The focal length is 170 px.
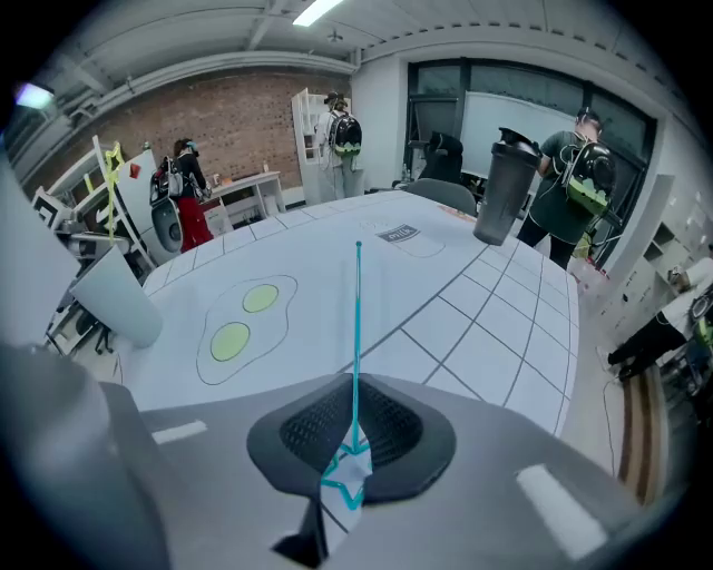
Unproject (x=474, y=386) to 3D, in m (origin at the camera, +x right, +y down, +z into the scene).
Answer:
(0.099, 0.082, 0.113)

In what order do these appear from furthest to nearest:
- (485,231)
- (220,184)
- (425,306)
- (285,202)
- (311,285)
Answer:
(285,202) > (220,184) > (485,231) > (311,285) > (425,306)

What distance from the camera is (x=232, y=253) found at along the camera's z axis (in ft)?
0.891

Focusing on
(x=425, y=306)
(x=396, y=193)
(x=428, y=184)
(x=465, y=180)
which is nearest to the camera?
(x=425, y=306)

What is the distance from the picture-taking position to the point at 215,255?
271 millimetres

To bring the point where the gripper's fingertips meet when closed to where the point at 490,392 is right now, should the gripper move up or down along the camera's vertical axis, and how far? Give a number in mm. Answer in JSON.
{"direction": "down", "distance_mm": 34}

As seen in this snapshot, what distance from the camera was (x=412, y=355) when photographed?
0.138m

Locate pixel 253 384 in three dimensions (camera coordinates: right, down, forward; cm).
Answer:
(-8.8, 8.1, 11.9)

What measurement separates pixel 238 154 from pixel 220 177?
45.1 cm

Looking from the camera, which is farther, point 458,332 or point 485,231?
point 485,231

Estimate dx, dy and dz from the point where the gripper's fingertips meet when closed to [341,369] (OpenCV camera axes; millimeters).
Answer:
(-6, 13, 25)

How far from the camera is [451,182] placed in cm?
136.8

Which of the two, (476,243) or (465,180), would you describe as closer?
(476,243)

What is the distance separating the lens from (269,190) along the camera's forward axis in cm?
219.9

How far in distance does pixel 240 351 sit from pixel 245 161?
313.9cm

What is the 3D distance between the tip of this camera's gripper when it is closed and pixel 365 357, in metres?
0.036

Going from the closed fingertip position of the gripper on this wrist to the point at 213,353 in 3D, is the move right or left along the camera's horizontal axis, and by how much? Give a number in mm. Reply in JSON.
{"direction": "left", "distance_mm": 140}

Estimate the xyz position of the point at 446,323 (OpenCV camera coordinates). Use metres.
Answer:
(0.092, 0.035, 0.160)

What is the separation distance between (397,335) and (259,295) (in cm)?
16.9

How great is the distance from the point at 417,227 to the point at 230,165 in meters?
3.048

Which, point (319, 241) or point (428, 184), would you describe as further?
point (428, 184)

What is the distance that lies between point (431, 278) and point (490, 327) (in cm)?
9.3

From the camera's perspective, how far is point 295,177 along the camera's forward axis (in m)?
2.612

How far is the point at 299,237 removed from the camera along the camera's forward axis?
0.972 ft

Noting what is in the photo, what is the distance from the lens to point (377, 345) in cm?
14.7

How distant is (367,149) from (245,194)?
7.660 feet

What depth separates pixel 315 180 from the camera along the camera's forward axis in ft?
7.897
